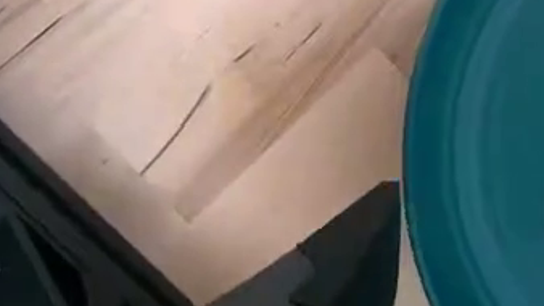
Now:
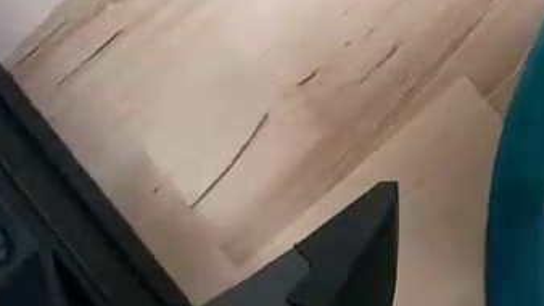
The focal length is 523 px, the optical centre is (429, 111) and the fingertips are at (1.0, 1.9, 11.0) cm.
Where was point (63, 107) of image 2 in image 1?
[4, 91]
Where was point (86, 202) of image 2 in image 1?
[38, 177]
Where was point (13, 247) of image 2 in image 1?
out of view
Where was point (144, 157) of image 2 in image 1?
[90, 132]
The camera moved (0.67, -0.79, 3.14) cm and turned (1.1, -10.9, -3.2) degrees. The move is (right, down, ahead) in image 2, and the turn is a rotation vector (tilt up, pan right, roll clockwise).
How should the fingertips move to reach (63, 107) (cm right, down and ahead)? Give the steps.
Match in image 1: (4, 91)
Lens distortion: small
With the camera's turn undone = (4, 91) rotated by (-1.1, 10.9, 3.2) degrees = (150, 85)
Disparity in x = 150 - 63 = 87 px
Pixels from centre = 150 - 429 = -279 px
Depth = (focal length · move right - pixels from centre · move ahead) / disparity = (523 · 0.67 - (-279) · 3.14) / 87 = (350.41 - (-876.06)) / 87 = 1226.47 / 87 = 14.1 cm
Right of the camera = (x - centre x) · depth / focal length = (63 - 429) · 14.1 / 523 = -9.9 cm
Down from the camera = (y - centre y) · depth / focal length = (107 - 111) · 14.1 / 523 = -0.1 cm
Offset = (right, down, depth) - fingertips = (-9.9, -0.1, 14.1) - (1.0, 1.9, 11.0) = (-10.9, -2.0, 3.1) cm
Would closing now pinch that exact spot? no
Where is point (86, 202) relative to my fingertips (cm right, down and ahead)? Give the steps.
Match in image 1: (38, 177)
Lens distortion: small
With the camera's turn undone = (38, 177) rotated by (-1.1, 10.9, 3.2) degrees = (172, 162)
Disparity in x = 172 - 86 = 86 px
Pixels from centre = 172 - 429 = -257 px
Depth = (focal length · move right - pixels from centre · move ahead) / disparity = (523 · 0.67 - (-257) · 3.14) / 86 = (350.41 - (-806.98)) / 86 = 1157.39 / 86 = 13.5 cm
Right of the camera ≈ -9.0 cm
Down from the camera ≈ 2.4 cm
Offset = (right, down, depth) - fingertips = (-9.0, 2.4, 13.5) - (1.0, 1.9, 11.0) = (-10.0, 0.5, 2.5) cm
Would closing now pinch that exact spot? no
